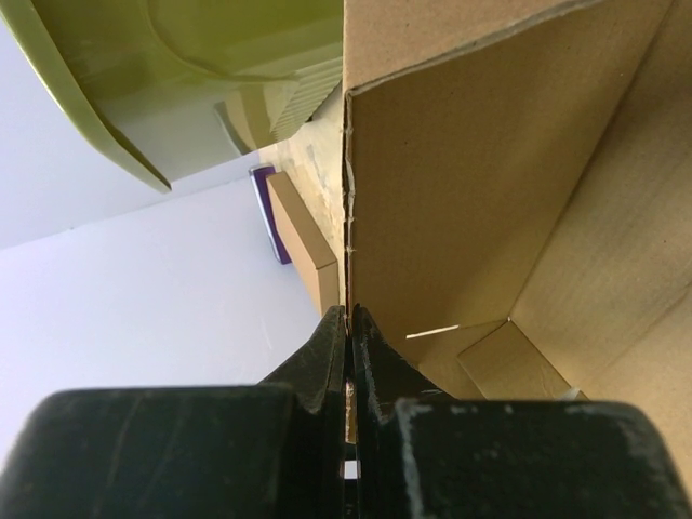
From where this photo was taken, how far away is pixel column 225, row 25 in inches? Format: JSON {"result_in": 6.6}
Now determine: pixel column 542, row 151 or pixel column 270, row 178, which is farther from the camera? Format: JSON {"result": "pixel column 270, row 178"}
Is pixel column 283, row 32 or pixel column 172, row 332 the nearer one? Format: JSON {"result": "pixel column 283, row 32"}
